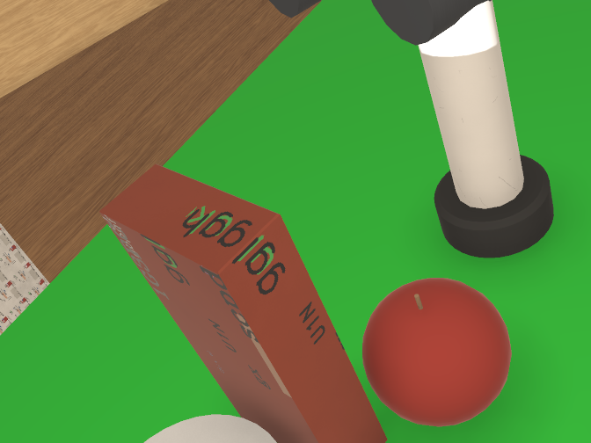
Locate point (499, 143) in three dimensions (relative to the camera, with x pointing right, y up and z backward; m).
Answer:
(0.127, 0.049, -0.465)

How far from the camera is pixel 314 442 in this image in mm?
396

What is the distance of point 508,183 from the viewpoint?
0.49 metres

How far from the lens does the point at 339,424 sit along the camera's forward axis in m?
0.40

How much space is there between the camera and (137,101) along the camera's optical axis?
2.73 metres

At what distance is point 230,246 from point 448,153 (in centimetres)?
21.9

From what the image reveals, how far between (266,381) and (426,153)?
0.30 m

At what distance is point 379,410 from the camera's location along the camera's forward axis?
1.494ft

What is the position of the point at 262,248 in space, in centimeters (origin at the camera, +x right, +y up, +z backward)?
(-1.4, -1.1, -32.1)

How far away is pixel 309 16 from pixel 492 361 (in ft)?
1.90

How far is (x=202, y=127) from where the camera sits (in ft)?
2.52

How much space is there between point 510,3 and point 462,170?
1.114ft

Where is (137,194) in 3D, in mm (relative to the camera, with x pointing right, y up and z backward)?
(-76, 13, -368)

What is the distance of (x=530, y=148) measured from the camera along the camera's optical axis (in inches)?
22.82

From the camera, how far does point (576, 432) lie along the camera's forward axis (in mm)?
403

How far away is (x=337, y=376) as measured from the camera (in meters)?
0.39
